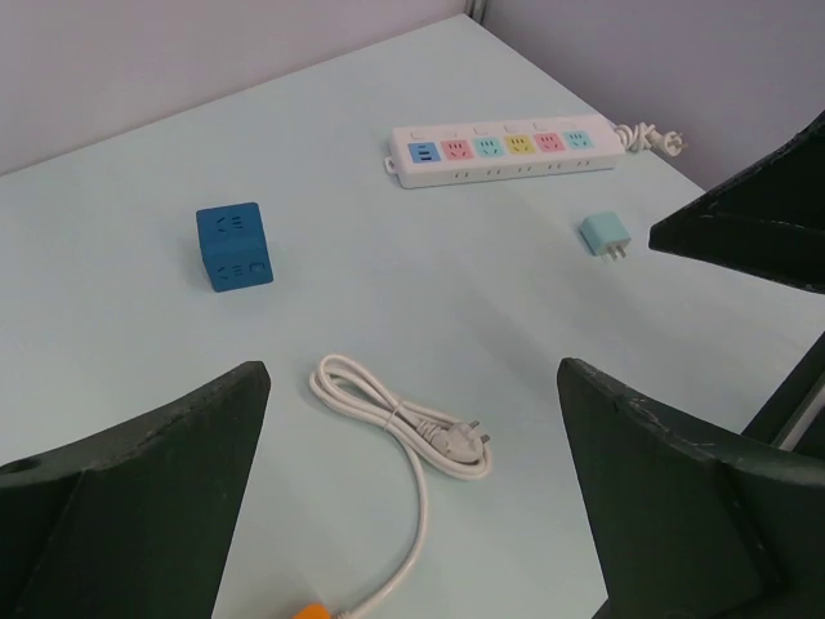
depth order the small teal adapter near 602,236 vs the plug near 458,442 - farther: The small teal adapter
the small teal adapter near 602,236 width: 5cm
